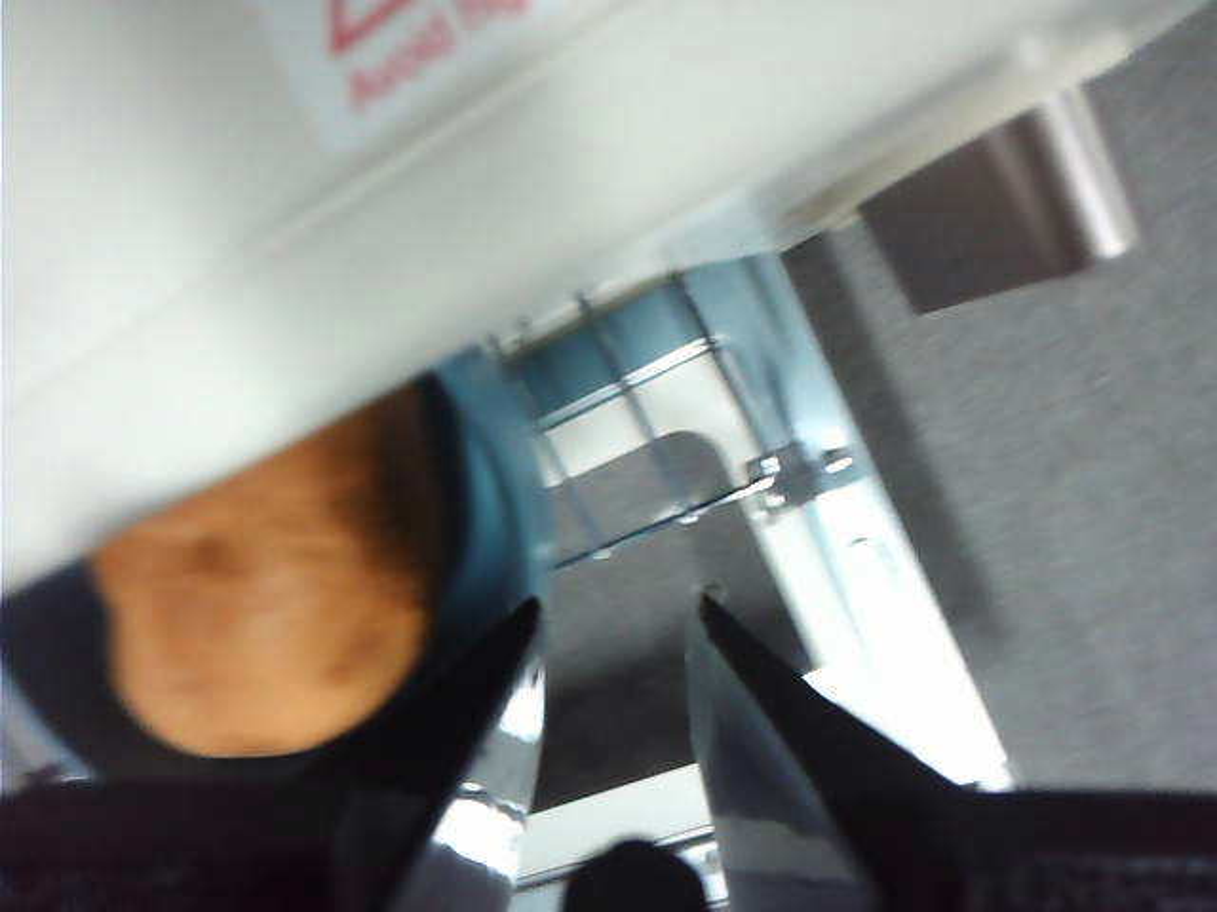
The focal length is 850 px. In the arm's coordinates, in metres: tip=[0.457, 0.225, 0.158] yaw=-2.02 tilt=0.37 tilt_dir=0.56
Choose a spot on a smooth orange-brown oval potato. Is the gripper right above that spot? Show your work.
Smooth orange-brown oval potato: at (269, 599)
Spot straight below the gripper: (737, 491)
Error right in the image ~ -0.059 m
Error up in the image ~ -0.001 m
Image right, in the arm's axes = (cos(yaw), sin(yaw)) = (cos(-2.02), sin(-2.02)) = (-0.434, -0.901)
Image up, in the arm's axes = (-sin(yaw), cos(yaw)) = (0.901, -0.434)
Move = error right * image right + error up * image up = -0.059 * (-0.434, -0.901) + (-0.001) * (0.901, -0.434) = (0.025, 0.054) m
Goal = tip + move = (0.457, 0.225) + (0.025, 0.054) = (0.482, 0.279) m
Distance to move = sqrt(0.025**2 + 0.054**2) = 0.060 m
Lined up (within 0.02 m)? 0.060 >= 0.02, so no
